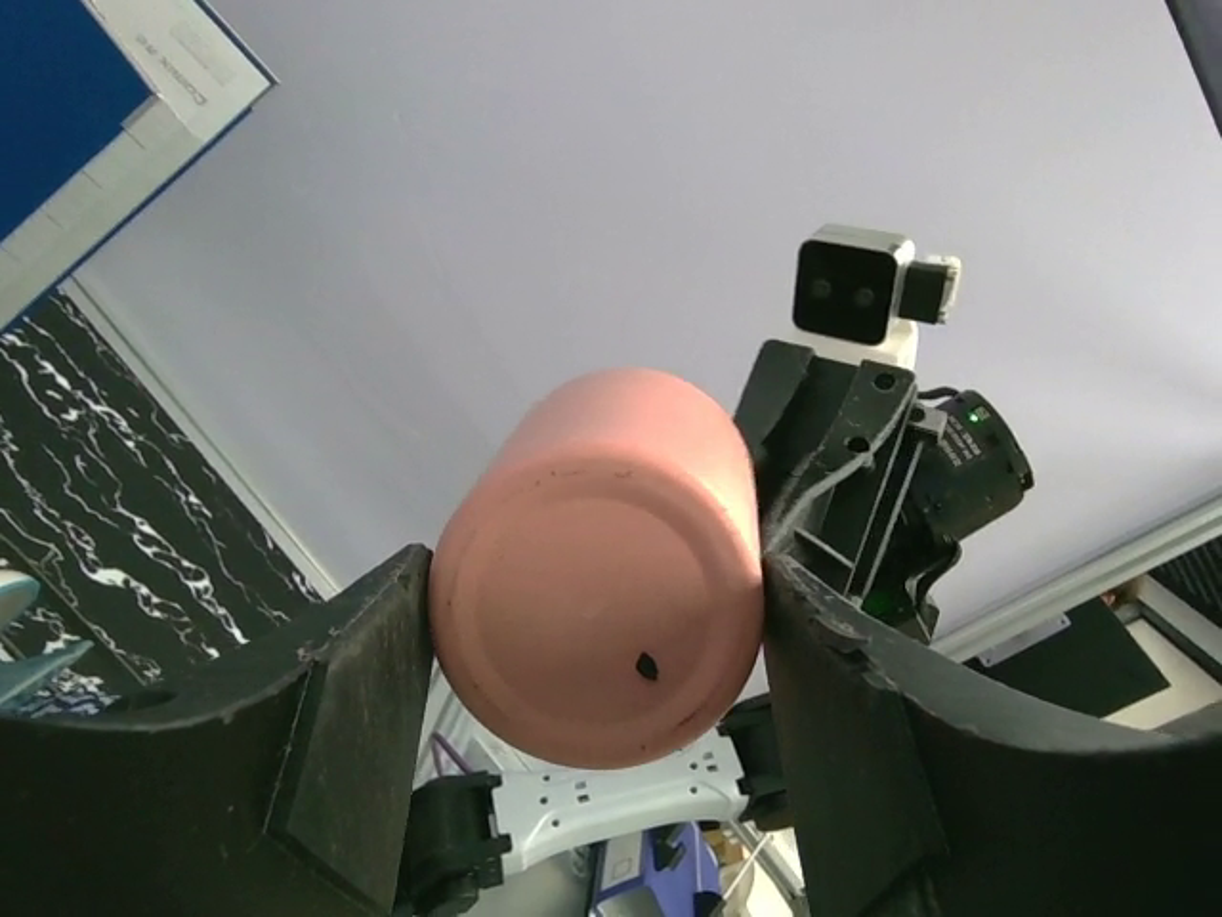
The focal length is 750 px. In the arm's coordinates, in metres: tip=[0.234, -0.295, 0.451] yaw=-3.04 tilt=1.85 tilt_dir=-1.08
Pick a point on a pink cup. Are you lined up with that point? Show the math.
Pink cup: at (596, 583)
Going straight down, the gripper lands at: (604, 562)
Gap right in the image ~ -0.006 m
Gap up in the image ~ -0.018 m
Image right, in the arm's axes = (cos(yaw), sin(yaw)) = (cos(-3.04), sin(-3.04)) = (-0.995, -0.101)
Image up, in the arm's axes = (-sin(yaw), cos(yaw)) = (0.101, -0.995)
Move = gap right * image right + gap up * image up = -0.006 * (-0.995, -0.101) + (-0.018) * (0.101, -0.995) = (0.004, 0.019) m
Goal = tip + move = (0.234, -0.295) + (0.004, 0.019) = (0.238, -0.276) m
Length of the move = sqrt(0.004**2 + 0.019**2) = 0.019 m
Lined up (within 0.02 m)? 0.019 < 0.02, so yes
